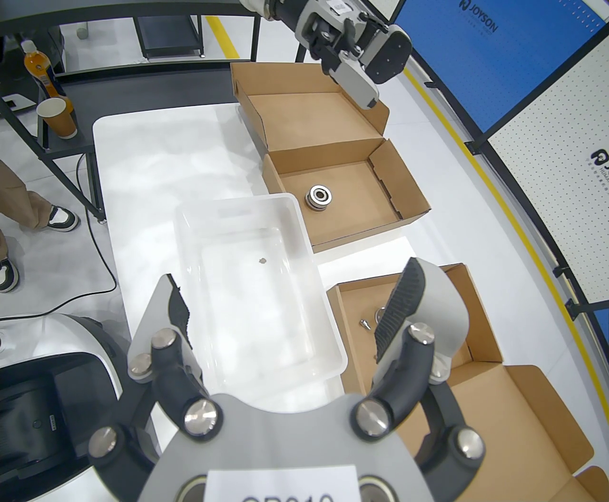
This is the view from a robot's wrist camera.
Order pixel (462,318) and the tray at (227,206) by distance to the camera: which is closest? pixel (462,318)
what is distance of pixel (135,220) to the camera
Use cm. roughly 40.1 centimeters
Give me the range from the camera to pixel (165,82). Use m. roughly 0.908 meters
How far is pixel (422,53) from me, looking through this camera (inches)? roughly 70.6 inches
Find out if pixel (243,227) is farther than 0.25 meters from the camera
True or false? true
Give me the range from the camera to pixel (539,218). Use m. roughly 1.566 meters
